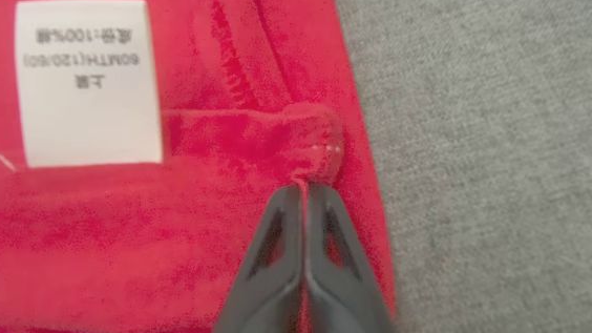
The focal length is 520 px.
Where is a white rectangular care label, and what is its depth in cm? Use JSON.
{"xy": [83, 36], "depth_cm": 10.0}
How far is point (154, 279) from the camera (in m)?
0.100
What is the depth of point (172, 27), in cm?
13.3
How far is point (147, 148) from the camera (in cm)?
10.6
